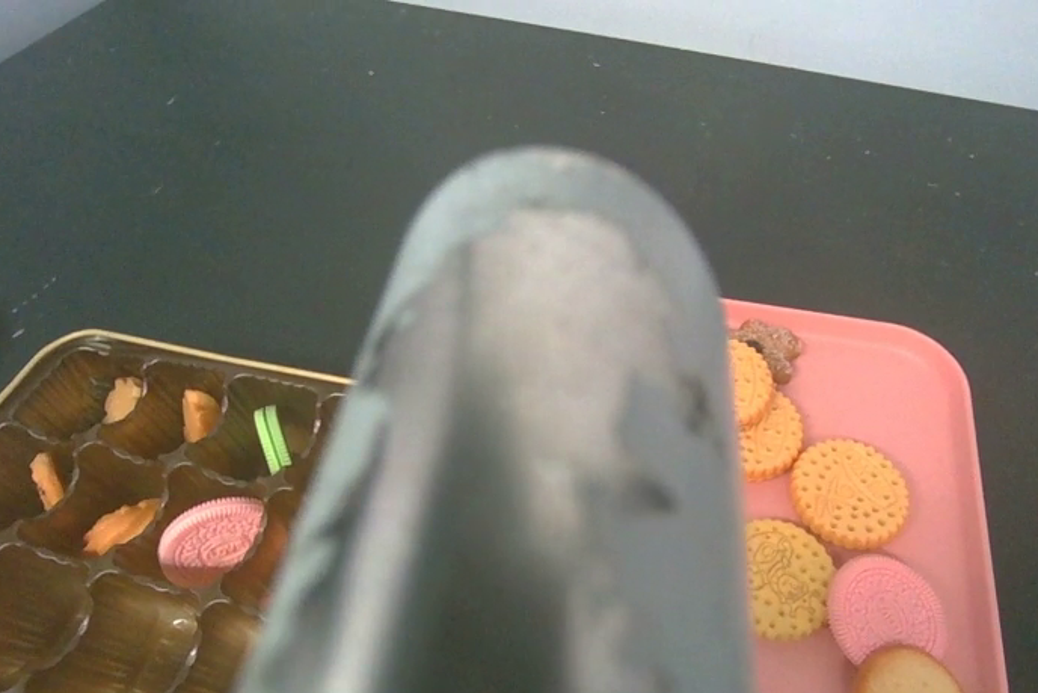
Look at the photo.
> Find the pink tray and give the pixel.
(902, 378)
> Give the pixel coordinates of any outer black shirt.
The camera can't see the outer black shirt from here.
> Can you see the cookies?
yes
